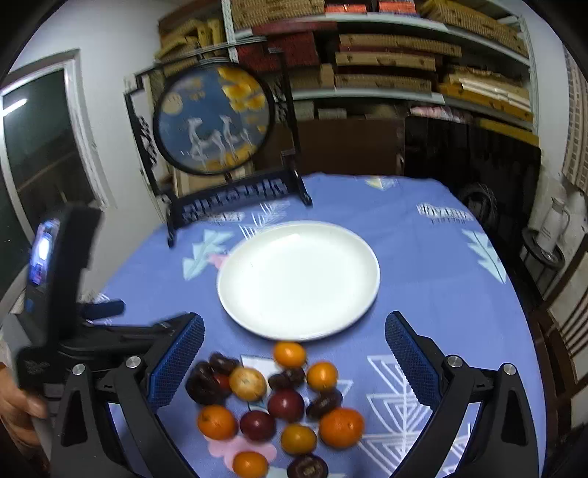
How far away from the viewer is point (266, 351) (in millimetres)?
280

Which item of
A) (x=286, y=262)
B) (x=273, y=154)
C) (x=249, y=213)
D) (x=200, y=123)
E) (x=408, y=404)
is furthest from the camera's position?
(x=273, y=154)

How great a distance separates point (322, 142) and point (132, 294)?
3.729 feet

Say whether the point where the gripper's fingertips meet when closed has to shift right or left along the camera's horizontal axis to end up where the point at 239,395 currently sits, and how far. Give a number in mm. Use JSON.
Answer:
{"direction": "left", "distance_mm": 65}

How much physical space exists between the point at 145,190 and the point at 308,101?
120.0 centimetres

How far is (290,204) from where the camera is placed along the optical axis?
1.983 ft

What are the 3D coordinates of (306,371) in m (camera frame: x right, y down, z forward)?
(0.014, 0.150, 0.252)

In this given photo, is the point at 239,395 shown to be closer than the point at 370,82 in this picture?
Yes

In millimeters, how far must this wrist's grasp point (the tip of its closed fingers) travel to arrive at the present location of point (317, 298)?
212

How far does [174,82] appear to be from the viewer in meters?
0.36

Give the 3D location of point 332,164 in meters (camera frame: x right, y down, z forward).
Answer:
(0.207, -0.478, 1.194)

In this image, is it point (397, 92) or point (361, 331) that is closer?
point (361, 331)

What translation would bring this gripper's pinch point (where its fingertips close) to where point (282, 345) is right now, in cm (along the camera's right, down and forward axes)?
(-1.6, 7.7, 12.5)

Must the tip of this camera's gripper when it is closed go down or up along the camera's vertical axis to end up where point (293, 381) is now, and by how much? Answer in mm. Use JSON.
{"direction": "down", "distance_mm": 104}

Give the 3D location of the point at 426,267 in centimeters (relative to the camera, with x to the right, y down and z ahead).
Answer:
(23.1, 3.1, 34.9)

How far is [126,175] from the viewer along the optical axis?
42.88 inches

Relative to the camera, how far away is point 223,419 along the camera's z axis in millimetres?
181

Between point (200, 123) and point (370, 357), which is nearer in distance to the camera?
point (370, 357)

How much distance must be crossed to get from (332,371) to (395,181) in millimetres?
606

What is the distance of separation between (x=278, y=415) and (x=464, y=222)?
21.11 inches

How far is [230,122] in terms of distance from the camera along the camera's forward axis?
1.534ft

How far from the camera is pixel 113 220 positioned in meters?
1.05

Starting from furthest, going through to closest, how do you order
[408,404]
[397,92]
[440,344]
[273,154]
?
[273,154] → [397,92] → [440,344] → [408,404]

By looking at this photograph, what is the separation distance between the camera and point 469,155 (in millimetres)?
1697

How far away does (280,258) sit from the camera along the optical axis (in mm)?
416

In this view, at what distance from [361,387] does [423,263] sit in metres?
0.24

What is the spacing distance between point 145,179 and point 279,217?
1.26 metres
